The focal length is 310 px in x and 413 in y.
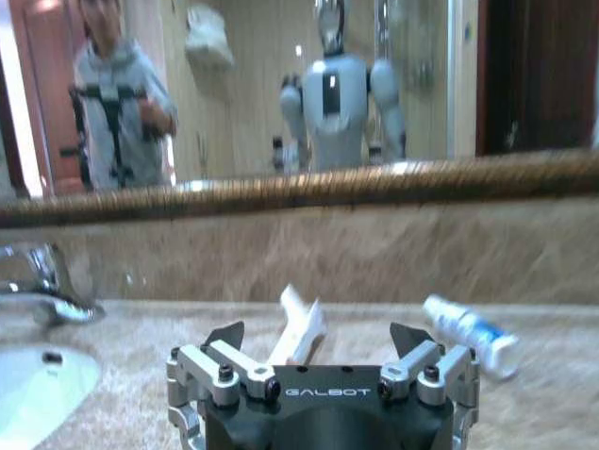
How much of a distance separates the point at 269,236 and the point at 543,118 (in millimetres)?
1252

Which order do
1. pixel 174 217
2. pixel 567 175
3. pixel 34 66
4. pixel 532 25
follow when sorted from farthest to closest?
1. pixel 34 66
2. pixel 532 25
3. pixel 174 217
4. pixel 567 175

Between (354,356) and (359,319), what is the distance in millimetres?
88

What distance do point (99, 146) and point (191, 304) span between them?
124.6 centimetres

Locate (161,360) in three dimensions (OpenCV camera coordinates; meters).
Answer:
(-0.197, 0.146, 0.437)

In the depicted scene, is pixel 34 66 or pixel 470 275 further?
pixel 34 66

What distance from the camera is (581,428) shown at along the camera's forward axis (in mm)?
278

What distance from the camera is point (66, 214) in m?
0.65

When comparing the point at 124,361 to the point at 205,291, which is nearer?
the point at 124,361

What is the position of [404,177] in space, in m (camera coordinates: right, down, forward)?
(0.162, -0.054, 0.475)

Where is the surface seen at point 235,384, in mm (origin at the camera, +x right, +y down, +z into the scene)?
(-26, 49, 124)

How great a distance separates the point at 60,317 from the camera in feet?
1.88

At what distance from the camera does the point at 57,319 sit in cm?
57.6

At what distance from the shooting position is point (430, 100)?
258.1 cm

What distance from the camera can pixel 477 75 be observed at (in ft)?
4.83

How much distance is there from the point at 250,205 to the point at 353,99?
35.30 inches

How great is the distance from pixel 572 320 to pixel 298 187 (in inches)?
16.82

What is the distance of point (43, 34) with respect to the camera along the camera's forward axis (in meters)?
2.21

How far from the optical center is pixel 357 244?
20.38 inches

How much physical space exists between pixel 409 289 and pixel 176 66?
2.32 meters

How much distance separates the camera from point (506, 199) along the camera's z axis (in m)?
0.46

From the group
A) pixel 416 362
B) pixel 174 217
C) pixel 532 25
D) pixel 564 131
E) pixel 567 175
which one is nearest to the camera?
pixel 416 362
